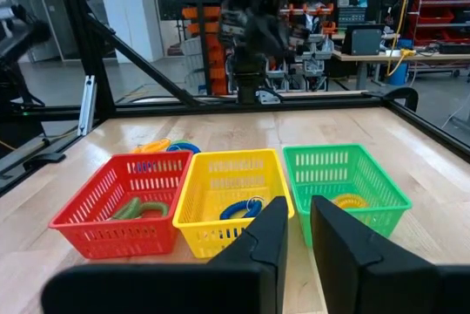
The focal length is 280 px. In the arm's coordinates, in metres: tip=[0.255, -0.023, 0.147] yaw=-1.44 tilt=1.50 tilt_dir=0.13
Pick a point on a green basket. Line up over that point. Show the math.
Green basket: pixel (332, 170)
Going straight down, the gripper lands: below the image
Gap right in the image: about 0.073 m
Gap up in the image: about 0.265 m
Image right, in the arm's axes = (cos(yaw), sin(yaw)) = (cos(-1.44), sin(-1.44)) = (0.130, -0.991)
Image up, in the arm's axes = (-sin(yaw), cos(yaw)) = (0.991, 0.130)
Move = gap right * image right + gap up * image up = 0.073 * (0.130, -0.991) + 0.265 * (0.991, 0.130) = (0.272, -0.038) m
Target = tip + move = (0.255, -0.023) + (0.272, -0.038) = (0.527, -0.061) m
Distance to move = sqrt(0.272^2 + (-0.038)^2) = 0.275 m
Lined up to begin with (within 0.02 m)? 0.275 >= 0.02, so no
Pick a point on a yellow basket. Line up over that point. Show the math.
Yellow basket: pixel (234, 175)
Going straight down, the gripper lands: below the image
Gap right in the image: about -0.064 m
Gap up in the image: about 0.251 m
Image right, in the arm's axes = (cos(yaw), sin(yaw)) = (cos(-1.44), sin(-1.44)) = (0.130, -0.991)
Image up, in the arm's axes = (-sin(yaw), cos(yaw)) = (0.991, 0.130)
Move = gap right * image right + gap up * image up = -0.064 * (0.130, -0.991) + 0.251 * (0.991, 0.130) = (0.240, 0.096) m
Target = tip + move = (0.255, -0.023) + (0.240, 0.096) = (0.495, 0.073) m
Distance to move = sqrt(0.240^2 + 0.096^2) = 0.258 m
Lined up to begin with (within 0.02 m)? 0.258 >= 0.02, so no
